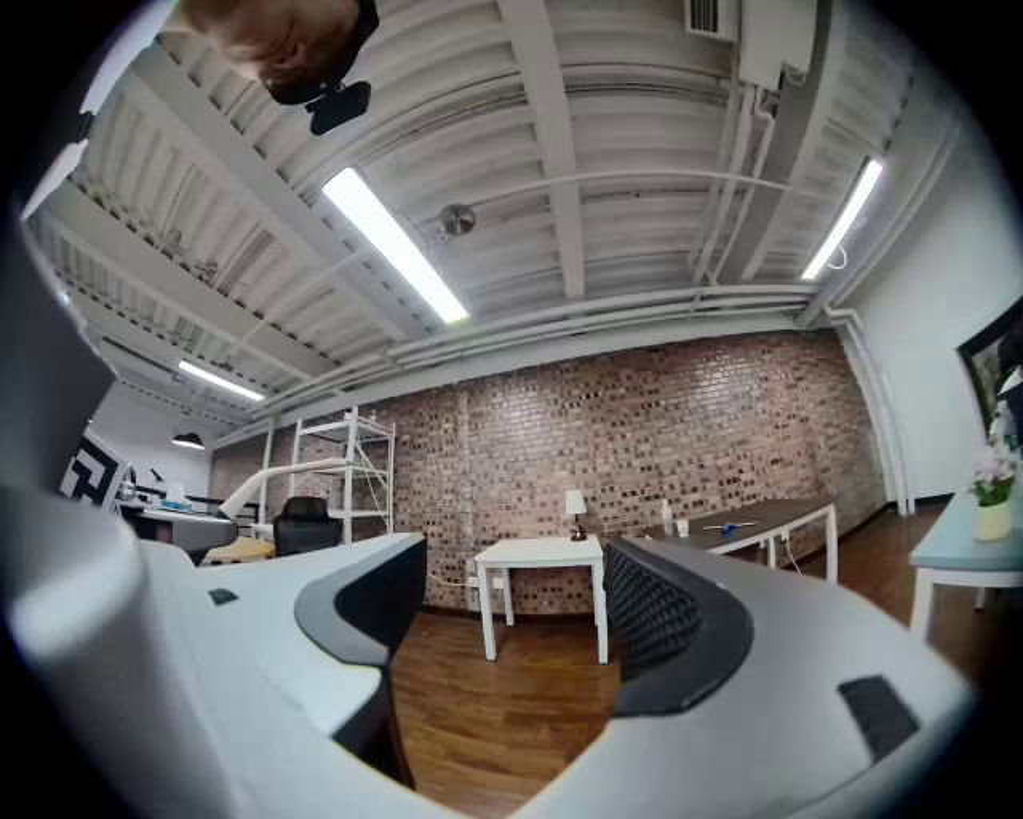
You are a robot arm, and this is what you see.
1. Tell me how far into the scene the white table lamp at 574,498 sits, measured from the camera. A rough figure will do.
1.74 metres.
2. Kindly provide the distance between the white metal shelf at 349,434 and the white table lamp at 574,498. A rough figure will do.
2.38 metres.
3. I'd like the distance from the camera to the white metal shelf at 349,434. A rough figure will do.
2.36 metres.
